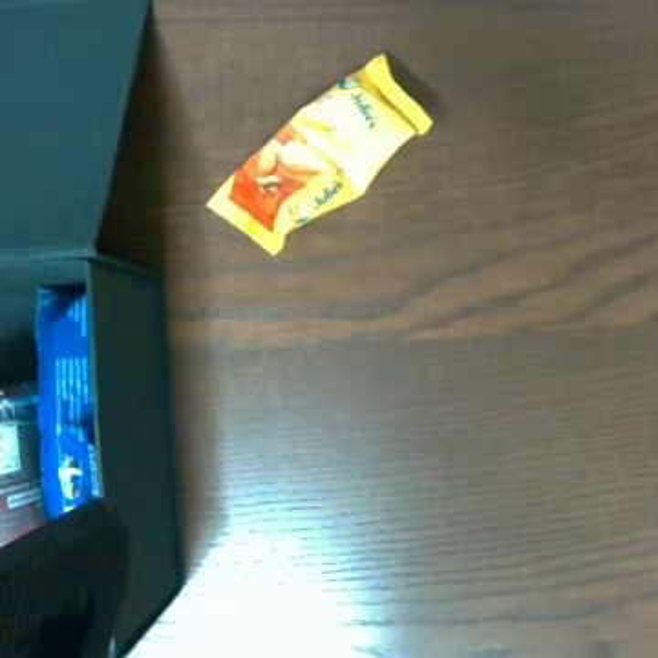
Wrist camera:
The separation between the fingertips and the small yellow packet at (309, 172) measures 25.9 centimetres.
